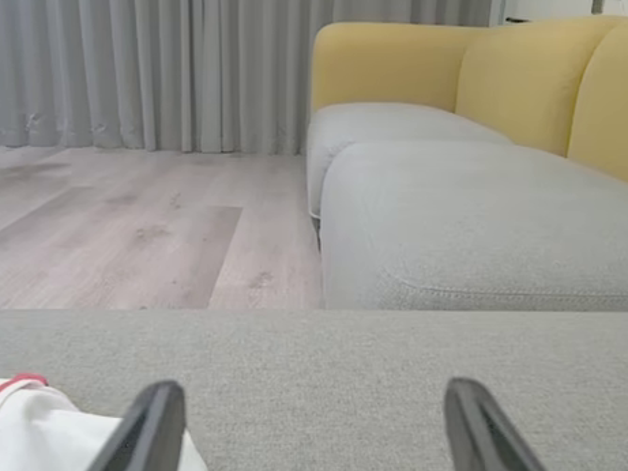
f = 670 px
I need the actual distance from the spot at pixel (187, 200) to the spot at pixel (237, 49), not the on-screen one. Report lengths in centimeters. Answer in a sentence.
The segment joining the spot at pixel (187, 200) and the spot at pixel (237, 49) has a length of 140.2 cm.
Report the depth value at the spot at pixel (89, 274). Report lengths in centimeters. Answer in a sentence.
The camera sees the spot at pixel (89, 274) at a depth of 170.4 cm.
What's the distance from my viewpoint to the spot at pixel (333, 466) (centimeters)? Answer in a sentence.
The spot at pixel (333, 466) lies at roughly 28.7 cm from the camera.
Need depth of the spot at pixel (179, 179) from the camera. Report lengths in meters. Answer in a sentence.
From the viewpoint of this photo, the spot at pixel (179, 179) is 2.960 m away.
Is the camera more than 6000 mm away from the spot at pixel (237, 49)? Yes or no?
no
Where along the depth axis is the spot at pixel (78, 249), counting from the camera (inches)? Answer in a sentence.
The camera sees the spot at pixel (78, 249) at a depth of 74.6 in.
